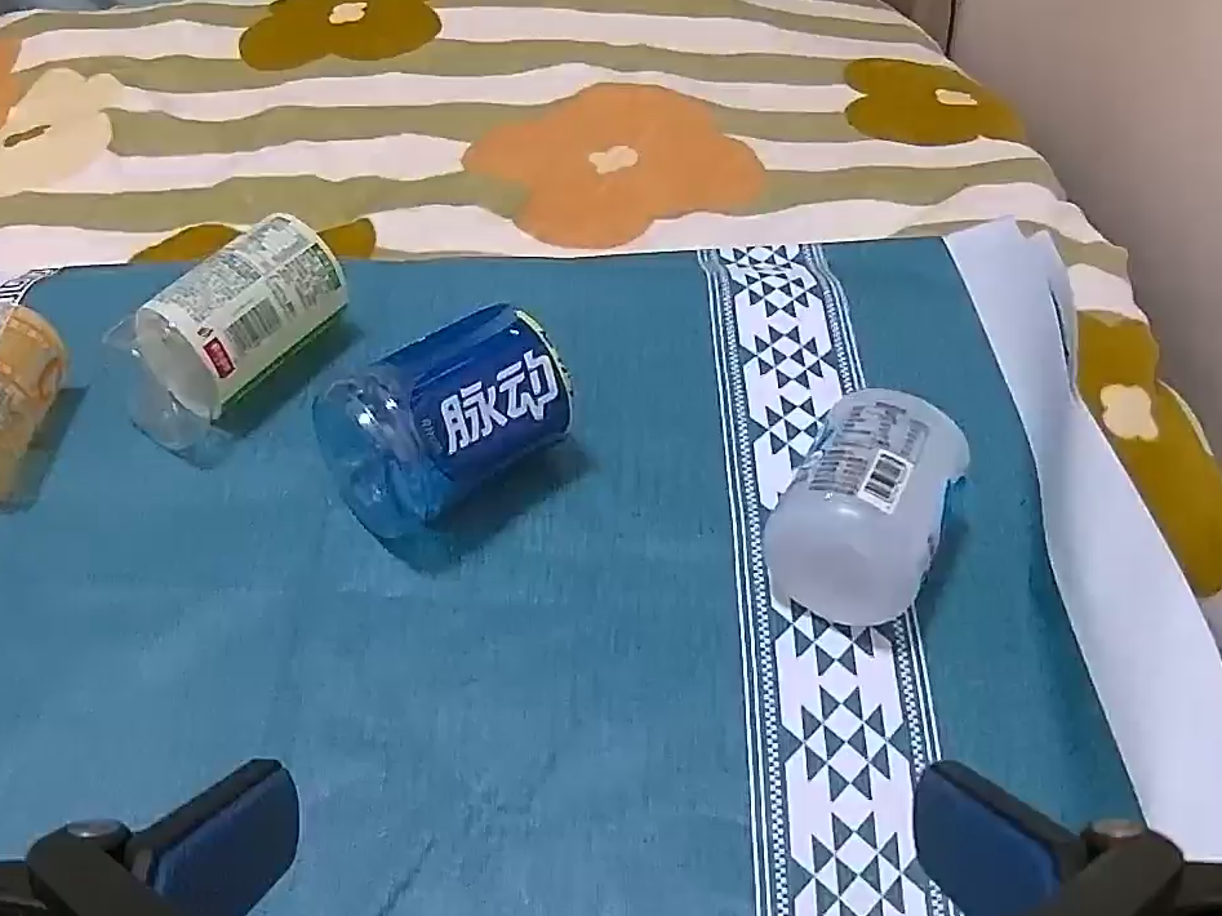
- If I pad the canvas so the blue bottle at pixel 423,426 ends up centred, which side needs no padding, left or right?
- right
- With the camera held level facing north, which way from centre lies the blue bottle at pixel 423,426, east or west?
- west
